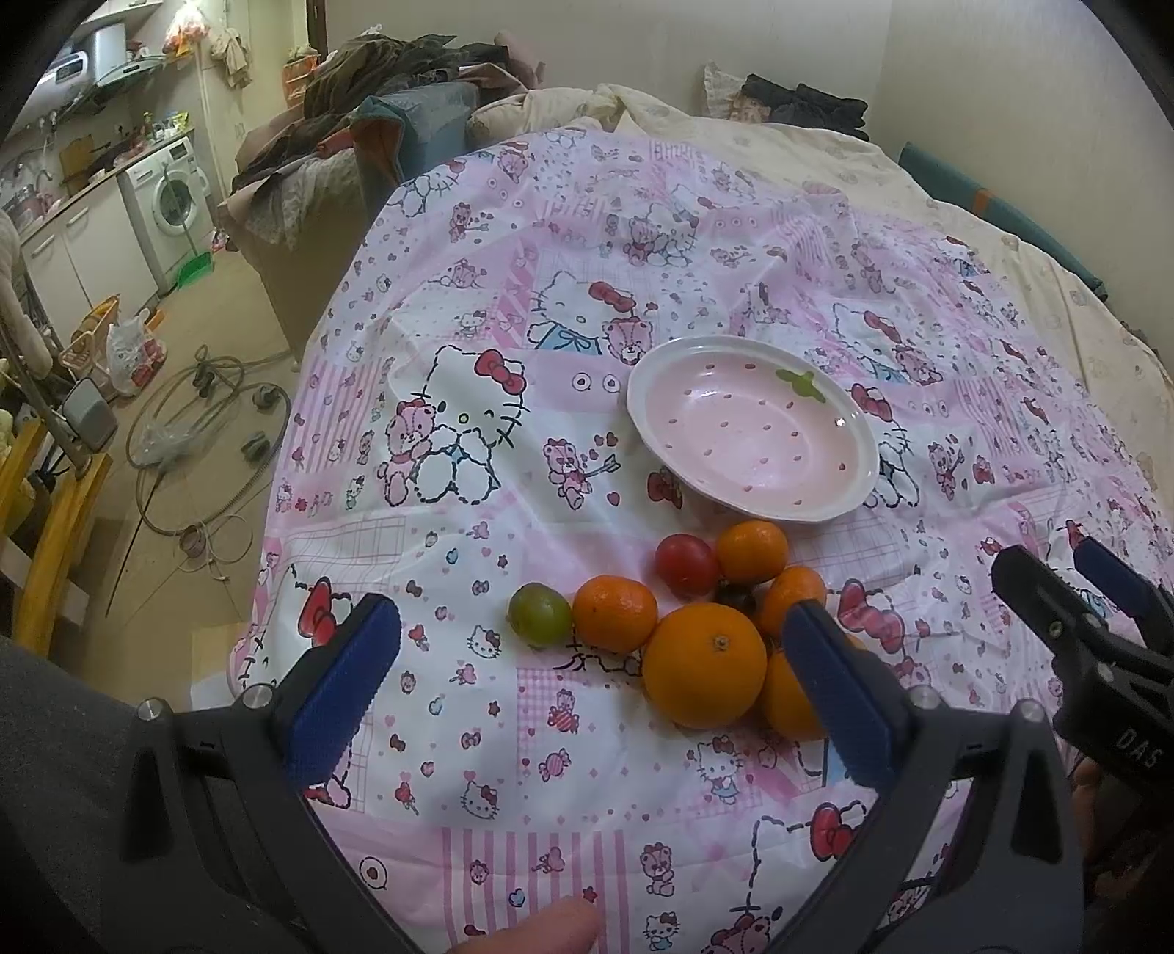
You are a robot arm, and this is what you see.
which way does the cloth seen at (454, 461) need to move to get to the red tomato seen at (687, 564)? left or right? Right
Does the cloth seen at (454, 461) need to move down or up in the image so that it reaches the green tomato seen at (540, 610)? Down
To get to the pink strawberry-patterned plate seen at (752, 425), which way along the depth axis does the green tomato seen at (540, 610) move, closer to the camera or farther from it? Farther
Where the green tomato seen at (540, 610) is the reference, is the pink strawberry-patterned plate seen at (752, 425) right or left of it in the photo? Right
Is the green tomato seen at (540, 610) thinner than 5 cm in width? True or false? True
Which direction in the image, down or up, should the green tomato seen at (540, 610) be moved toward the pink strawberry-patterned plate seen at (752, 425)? Up
